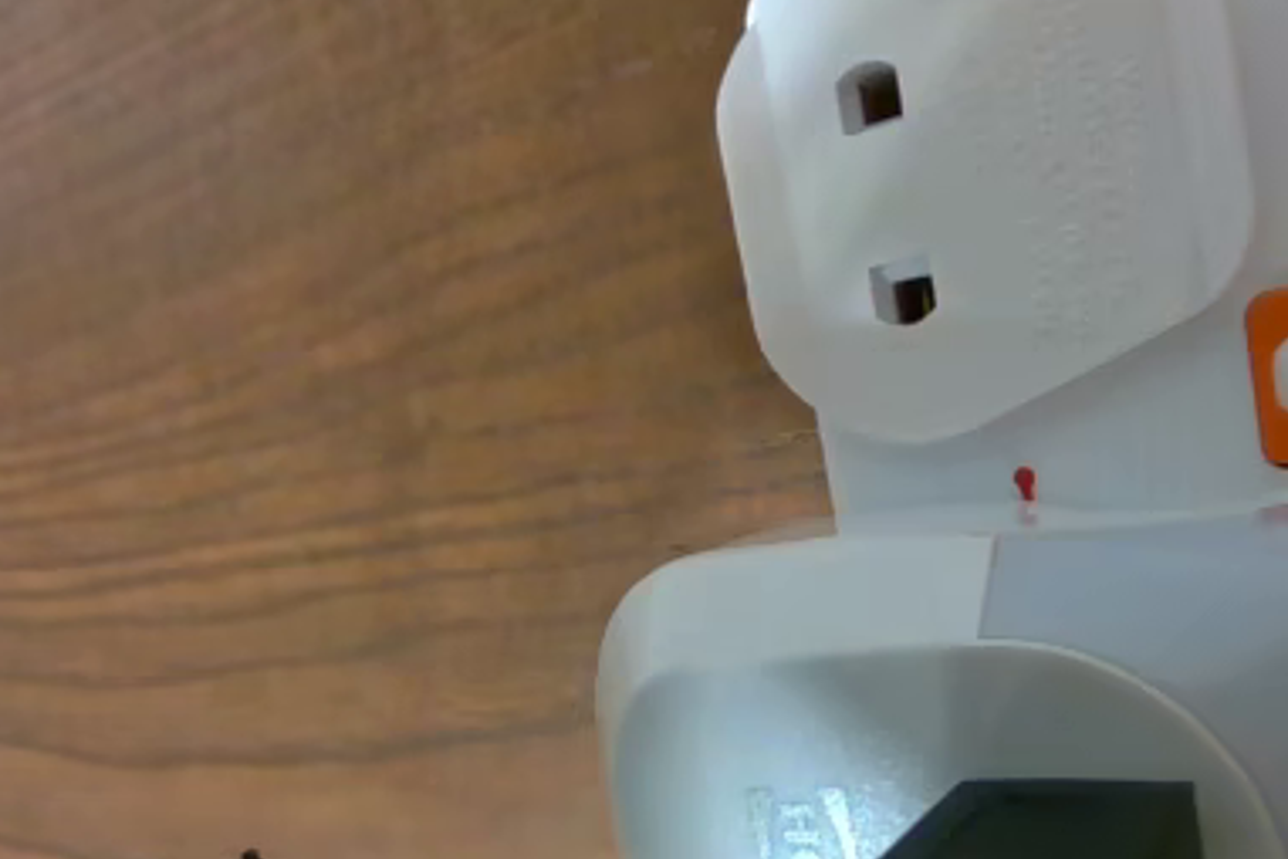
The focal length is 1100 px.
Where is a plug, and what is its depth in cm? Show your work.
Position in the image: (985, 116)
Edge pixels: (734, 206), (1242, 125)
Apparent size = sqrt((1242 - 734)**2 + (206 - 125)**2) = 514 px
Physical size ~ 4.7 cm
Distance from the camera = focal length * physical size / apparent size = 1100 * 4.7 / 514 = 10.1 cm
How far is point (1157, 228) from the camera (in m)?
0.093
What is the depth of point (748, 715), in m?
0.086
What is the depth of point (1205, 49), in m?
0.089
